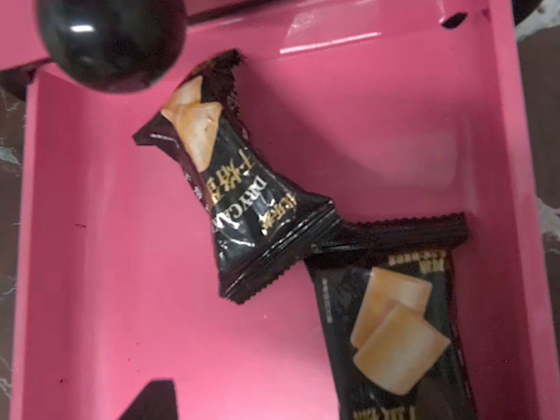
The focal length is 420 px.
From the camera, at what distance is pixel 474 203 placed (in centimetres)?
13.1

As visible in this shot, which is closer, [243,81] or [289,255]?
[289,255]

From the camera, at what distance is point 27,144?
6.51 inches

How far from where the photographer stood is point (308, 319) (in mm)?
154

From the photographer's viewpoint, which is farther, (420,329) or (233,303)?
(233,303)

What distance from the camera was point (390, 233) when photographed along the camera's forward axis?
0.13m

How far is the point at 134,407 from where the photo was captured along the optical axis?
9.0 centimetres

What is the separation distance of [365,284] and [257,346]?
2.00 inches

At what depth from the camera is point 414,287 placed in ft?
0.41

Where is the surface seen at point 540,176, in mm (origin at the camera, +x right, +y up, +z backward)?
(88, 11, -139)

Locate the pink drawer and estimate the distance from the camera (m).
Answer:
(105, 246), 0.185 m

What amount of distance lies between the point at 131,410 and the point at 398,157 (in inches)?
4.09

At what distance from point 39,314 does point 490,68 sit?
17.5cm

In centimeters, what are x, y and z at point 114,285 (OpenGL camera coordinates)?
(-6.9, -2.9, -18.4)

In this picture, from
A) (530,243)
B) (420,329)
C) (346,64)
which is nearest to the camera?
(530,243)

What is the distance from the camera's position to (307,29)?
141 mm

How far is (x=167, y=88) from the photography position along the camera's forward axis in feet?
0.59

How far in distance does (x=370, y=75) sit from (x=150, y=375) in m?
0.14
